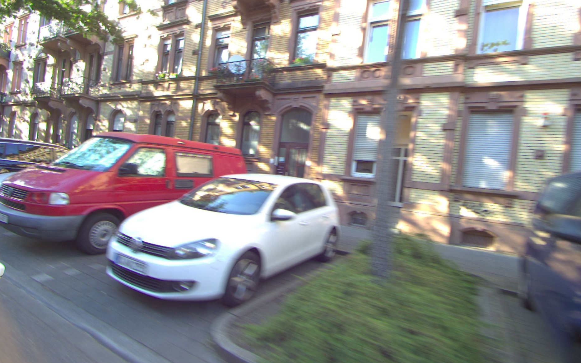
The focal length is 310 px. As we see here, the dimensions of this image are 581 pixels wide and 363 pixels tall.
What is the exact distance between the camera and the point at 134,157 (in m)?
5.24

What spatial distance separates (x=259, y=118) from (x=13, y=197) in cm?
972

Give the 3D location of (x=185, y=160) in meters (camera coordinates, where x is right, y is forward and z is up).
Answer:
(-2.08, 6.10, 0.41)

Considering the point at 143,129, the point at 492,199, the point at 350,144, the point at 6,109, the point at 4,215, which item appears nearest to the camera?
the point at 4,215

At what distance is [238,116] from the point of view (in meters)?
13.1

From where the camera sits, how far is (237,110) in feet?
43.3

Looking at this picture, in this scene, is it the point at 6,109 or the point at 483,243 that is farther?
the point at 6,109

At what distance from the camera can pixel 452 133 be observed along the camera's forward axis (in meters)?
8.84

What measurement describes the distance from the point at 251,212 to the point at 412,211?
6640mm

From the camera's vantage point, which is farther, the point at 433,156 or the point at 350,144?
the point at 350,144

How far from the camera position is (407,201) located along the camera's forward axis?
9.20 meters

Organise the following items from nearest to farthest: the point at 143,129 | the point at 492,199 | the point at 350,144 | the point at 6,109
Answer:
the point at 492,199 < the point at 350,144 < the point at 143,129 < the point at 6,109

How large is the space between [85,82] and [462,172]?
71.9ft

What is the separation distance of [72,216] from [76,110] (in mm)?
18719

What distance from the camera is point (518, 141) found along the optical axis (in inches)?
321

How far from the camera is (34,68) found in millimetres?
23207

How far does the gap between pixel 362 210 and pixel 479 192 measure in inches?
129

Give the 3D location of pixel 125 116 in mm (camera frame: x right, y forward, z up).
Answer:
(-9008, 16912, 3423)

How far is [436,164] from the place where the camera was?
29.4 feet

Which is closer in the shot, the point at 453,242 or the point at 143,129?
the point at 453,242

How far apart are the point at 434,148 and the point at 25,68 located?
2977cm

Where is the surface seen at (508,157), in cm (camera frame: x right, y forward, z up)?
(599, 840, 64)

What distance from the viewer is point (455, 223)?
8665 millimetres
